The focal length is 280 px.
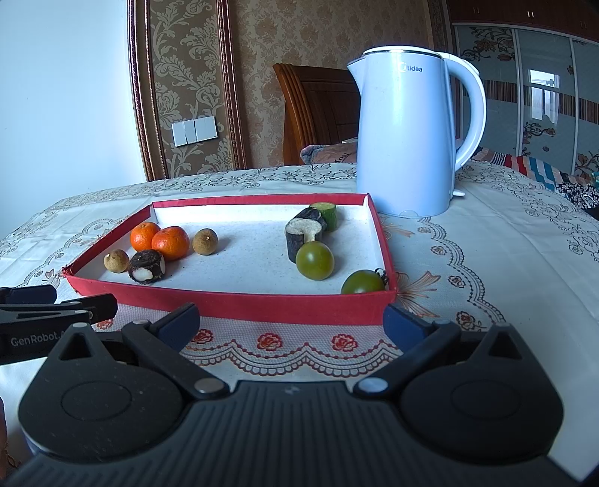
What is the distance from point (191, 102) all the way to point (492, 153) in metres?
2.155

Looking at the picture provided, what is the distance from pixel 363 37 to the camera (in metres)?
1.411

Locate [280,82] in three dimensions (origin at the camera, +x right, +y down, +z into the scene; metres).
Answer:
(-0.042, -0.693, 1.124)

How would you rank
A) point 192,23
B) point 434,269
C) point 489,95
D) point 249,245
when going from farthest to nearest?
point 489,95, point 192,23, point 249,245, point 434,269

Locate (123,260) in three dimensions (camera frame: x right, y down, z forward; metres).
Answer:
(-0.188, 0.027, 0.274)

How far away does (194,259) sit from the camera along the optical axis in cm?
29.8

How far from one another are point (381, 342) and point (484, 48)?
12.434 ft

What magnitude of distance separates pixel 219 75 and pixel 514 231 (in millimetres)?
1079

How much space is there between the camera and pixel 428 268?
0.809 ft

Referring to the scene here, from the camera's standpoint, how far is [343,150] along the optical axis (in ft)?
3.662

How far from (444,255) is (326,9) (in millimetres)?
1593

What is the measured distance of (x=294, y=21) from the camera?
43.26 inches

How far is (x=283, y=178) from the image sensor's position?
558mm

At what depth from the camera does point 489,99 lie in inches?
94.89

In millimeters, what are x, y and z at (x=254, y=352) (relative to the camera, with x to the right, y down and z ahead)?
(-25, 80, 182)

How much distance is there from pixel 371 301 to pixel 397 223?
0.187 m

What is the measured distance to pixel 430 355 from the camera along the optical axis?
64 mm

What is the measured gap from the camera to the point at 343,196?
343 millimetres

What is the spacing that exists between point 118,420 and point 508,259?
33.9cm

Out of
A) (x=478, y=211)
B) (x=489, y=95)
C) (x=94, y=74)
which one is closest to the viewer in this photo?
(x=478, y=211)

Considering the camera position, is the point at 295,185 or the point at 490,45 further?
the point at 490,45

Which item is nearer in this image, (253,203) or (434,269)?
(434,269)
